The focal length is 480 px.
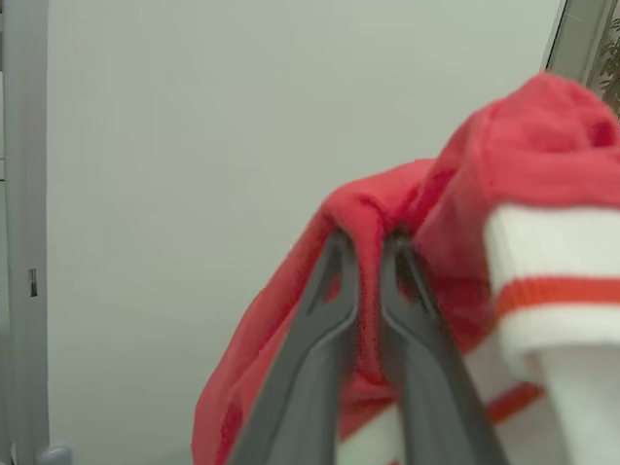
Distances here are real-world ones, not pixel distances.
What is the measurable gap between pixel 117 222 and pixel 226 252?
0.511 ft

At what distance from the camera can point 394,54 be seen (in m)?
0.726

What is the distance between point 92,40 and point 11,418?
45.8 cm

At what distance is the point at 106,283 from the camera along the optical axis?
0.597 metres

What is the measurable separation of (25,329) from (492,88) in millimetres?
845

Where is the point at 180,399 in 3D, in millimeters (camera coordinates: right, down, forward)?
(-193, 250, 734)

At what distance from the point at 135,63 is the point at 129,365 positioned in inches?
15.41

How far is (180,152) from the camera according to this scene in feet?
1.922

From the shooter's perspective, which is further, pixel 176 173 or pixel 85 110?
pixel 176 173

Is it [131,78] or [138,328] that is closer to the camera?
[131,78]

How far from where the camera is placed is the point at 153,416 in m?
0.717

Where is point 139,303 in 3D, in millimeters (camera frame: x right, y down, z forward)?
(-218, 90, 633)

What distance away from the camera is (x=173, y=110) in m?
0.562

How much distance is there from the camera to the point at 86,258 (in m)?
0.572

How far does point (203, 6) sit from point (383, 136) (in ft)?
1.171

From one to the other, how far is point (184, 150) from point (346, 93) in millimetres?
258

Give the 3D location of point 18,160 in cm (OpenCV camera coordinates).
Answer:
(-29.4, -7.3, 49.7)

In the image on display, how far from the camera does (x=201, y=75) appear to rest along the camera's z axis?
56.5 cm

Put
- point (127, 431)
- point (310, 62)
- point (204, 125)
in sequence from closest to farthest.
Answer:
1. point (204, 125)
2. point (310, 62)
3. point (127, 431)

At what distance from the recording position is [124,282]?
24.00 inches

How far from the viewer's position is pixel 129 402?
682 mm

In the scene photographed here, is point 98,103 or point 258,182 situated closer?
point 98,103

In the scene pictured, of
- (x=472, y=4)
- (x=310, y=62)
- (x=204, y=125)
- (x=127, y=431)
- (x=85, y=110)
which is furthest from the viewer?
(x=472, y=4)
